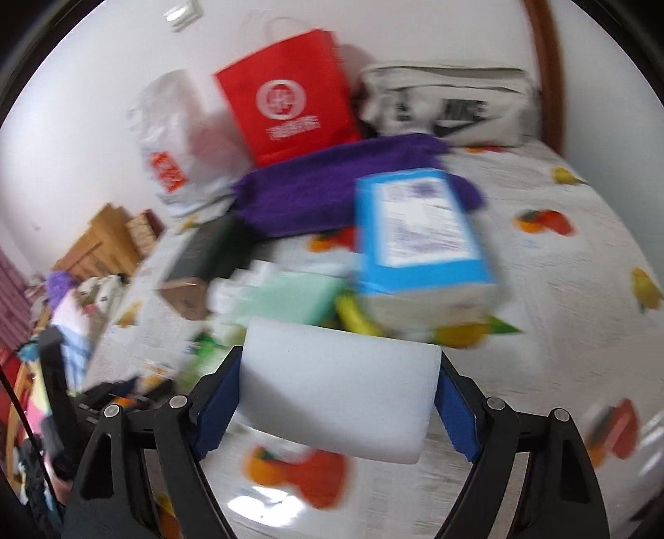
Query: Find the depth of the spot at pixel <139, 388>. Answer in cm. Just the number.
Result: 20.6
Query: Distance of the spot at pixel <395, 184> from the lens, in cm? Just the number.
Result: 23.5
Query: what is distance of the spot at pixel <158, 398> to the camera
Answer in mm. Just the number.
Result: 191
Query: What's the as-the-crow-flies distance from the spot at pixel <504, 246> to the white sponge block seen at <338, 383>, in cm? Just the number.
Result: 23.0
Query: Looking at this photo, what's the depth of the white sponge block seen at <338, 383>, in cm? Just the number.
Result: 9.0
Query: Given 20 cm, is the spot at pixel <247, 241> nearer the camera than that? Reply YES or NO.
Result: NO
